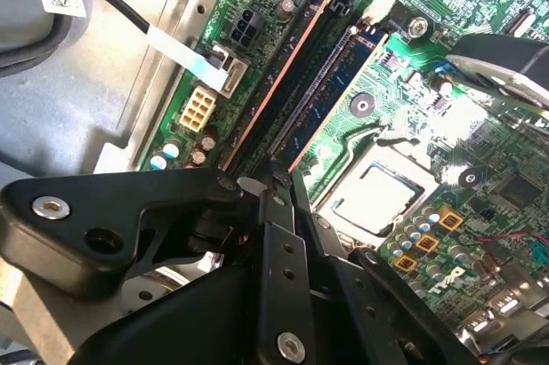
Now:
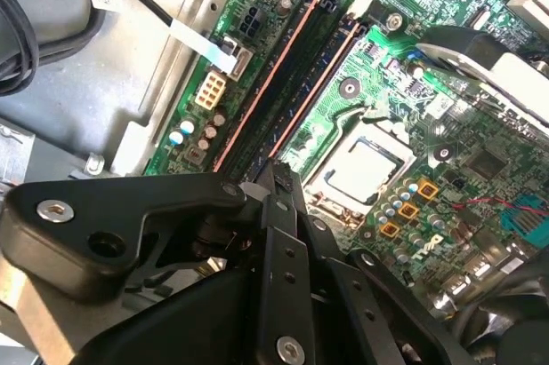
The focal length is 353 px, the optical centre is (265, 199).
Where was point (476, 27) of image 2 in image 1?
[517, 33]
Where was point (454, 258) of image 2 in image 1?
[476, 292]
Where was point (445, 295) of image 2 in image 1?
[464, 331]
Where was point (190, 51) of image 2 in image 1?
[173, 62]
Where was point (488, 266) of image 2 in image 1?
[516, 302]
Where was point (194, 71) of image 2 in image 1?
[179, 85]
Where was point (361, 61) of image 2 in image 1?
[377, 74]
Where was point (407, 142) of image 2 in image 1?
[428, 167]
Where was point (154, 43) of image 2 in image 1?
[132, 51]
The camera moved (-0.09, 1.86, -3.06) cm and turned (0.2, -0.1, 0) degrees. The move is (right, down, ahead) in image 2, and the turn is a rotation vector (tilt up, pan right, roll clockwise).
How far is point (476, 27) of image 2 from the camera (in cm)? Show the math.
In image 1: (517, 33)
Lens distortion: small
Corrected for the turn = (517, 33) rotated by (-0.2, 0.1, 0) degrees = (518, 34)
Disparity in x = 518 − 476 = 42 px
Pixels from centre = 518 − 265 = 253 px
Depth = (focal length × move right − pixels from centre × move ahead) / disparity = (353 × (-0.09) − 253 × (-3.06)) / 42 = (-31.77 − (-774.18)) / 42 = 742.41 / 42 = 17.7 cm
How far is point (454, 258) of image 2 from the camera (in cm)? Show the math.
In image 1: (476, 292)
Lens distortion: small
Corrected for the turn = (476, 292) rotated by (-0.2, 0.1, 0) degrees = (477, 293)
Disparity in y = 293 − 258 = 35 px
Pixels from centre = 293 − 199 = 94 px
Depth = (focal length × move down − pixels from centre × move ahead) / disparity = (353 × 1.86 − 94 × (-3.06)) / 35 = (656.58 − (-287.64)) / 35 = 944.22 / 35 = 27.0 cm
